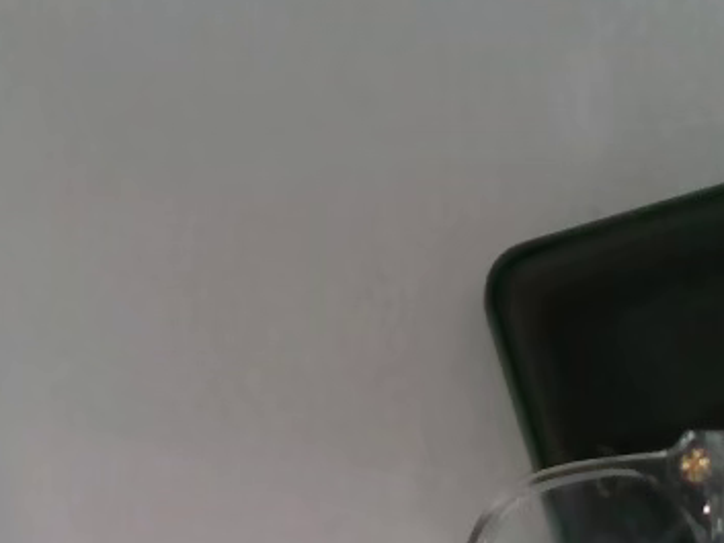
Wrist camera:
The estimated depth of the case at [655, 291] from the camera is 0.22 metres.
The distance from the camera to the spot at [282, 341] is 0.23 metres.
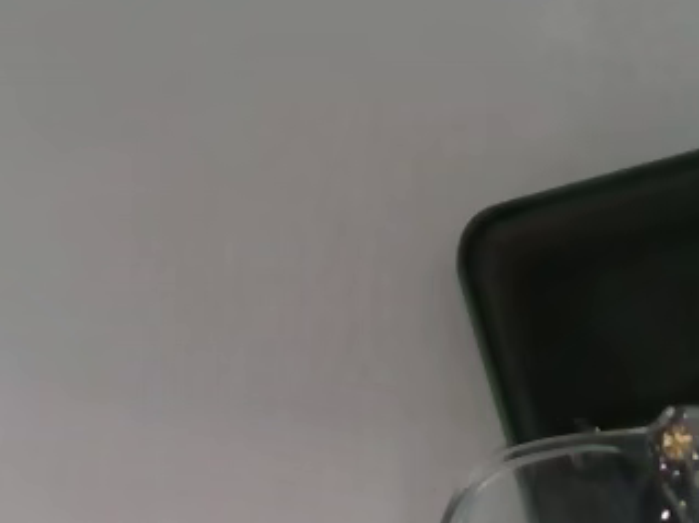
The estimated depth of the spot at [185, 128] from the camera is 0.24 metres.
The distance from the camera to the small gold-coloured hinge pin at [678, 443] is 0.22 metres.
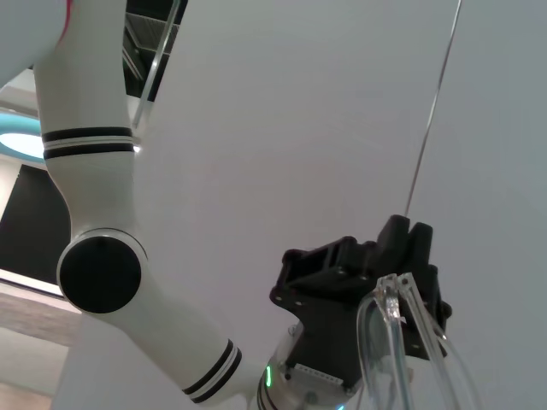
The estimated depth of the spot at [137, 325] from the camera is 0.41 metres.
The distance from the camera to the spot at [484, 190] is 0.70 metres.
